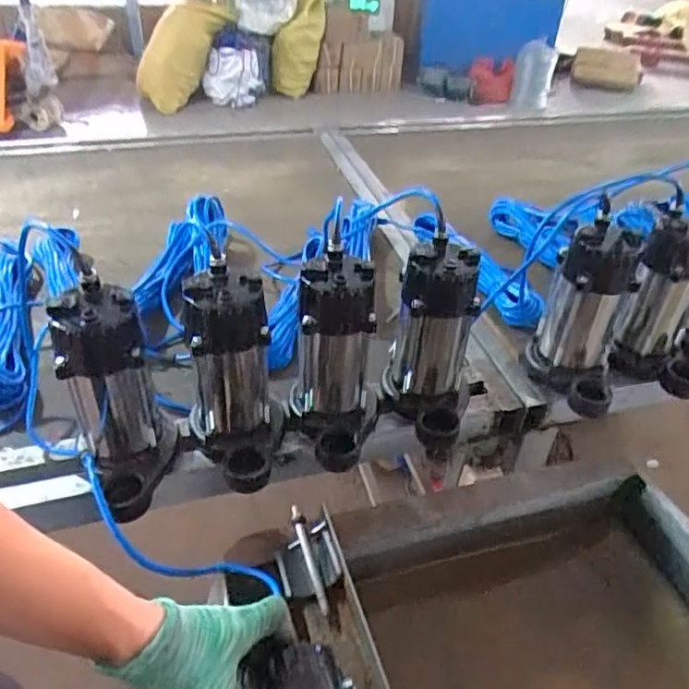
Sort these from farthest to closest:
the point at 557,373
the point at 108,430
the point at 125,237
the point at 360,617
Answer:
the point at 125,237 > the point at 557,373 > the point at 108,430 > the point at 360,617

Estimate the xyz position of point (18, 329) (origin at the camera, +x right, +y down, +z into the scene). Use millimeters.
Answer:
(-480, -22, 909)

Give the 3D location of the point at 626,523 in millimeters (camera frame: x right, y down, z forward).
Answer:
(379, 240, 829)

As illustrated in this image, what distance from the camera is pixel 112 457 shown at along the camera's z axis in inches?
29.31

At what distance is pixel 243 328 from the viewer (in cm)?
68.8

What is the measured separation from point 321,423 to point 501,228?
28.67 inches

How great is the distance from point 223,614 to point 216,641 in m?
0.021

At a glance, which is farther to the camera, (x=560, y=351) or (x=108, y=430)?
(x=560, y=351)

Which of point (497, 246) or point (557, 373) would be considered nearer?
point (557, 373)

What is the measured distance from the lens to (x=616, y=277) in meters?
0.820

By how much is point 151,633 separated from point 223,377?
327mm

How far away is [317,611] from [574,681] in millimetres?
349

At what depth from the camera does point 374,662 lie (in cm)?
60.2

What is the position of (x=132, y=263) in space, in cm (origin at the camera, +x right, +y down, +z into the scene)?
(-42.4, -16.2, 123.5)

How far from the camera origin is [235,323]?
2.247ft

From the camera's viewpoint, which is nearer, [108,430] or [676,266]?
[108,430]

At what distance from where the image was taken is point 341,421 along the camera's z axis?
811mm

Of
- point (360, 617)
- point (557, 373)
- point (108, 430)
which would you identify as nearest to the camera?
point (360, 617)

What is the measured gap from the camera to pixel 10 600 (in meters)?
0.411

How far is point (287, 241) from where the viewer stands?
4.913ft

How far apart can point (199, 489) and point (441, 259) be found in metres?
0.422

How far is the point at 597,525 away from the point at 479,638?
221 mm

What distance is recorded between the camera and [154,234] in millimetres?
1260
